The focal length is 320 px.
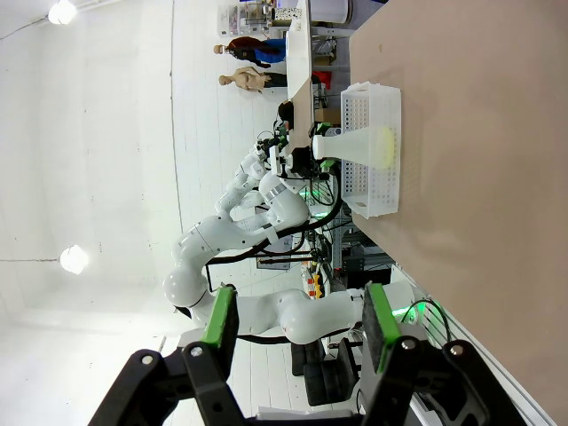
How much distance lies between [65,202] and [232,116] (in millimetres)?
2455

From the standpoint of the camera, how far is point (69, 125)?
127.41 inches

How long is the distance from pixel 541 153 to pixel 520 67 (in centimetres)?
10.6

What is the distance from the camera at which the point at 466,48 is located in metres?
0.37

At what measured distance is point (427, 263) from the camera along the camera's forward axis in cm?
55.7

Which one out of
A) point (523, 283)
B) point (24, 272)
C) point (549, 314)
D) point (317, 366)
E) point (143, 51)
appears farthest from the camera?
point (24, 272)

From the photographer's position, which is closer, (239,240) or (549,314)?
(549,314)

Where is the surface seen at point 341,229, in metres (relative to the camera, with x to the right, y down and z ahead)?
(0.339, 0.067, 1.955)

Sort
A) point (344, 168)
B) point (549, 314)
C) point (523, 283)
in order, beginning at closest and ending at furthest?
point (549, 314) → point (523, 283) → point (344, 168)

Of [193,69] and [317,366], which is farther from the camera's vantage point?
[193,69]

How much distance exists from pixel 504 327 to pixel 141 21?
4.18 m

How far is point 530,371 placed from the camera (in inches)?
10.80

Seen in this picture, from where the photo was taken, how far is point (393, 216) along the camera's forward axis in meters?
0.70

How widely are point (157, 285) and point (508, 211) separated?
430.5 centimetres

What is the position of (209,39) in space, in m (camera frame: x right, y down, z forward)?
(-0.878, -2.066, 3.253)

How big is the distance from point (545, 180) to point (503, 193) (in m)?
0.07

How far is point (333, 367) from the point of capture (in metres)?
2.64

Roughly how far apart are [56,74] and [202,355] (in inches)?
175.62

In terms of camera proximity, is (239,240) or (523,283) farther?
(239,240)

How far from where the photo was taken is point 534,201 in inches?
11.32

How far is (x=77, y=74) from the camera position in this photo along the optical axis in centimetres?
307.2

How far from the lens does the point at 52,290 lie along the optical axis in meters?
3.67

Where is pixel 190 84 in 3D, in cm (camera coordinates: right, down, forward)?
(-110.3, -154.3, 338.8)
